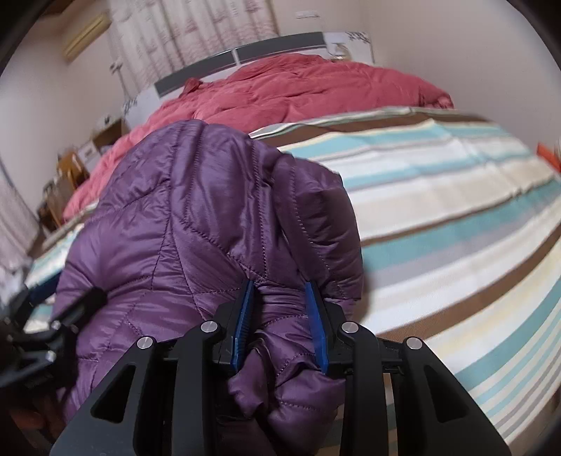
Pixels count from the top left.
<question>Give me the range from the camera to the jacket at (196,218).</question>
<answer>The depth is 11.3cm.</answer>
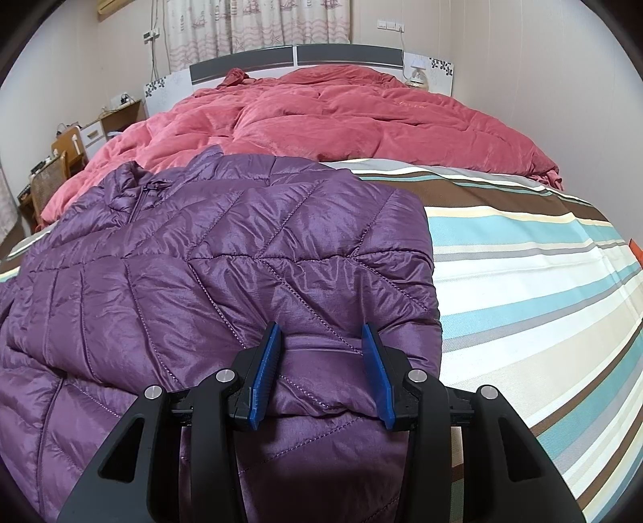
<question>Give me the range from the camera to the point at (401,258).</question>
<answer>The depth is 13.0cm.</answer>
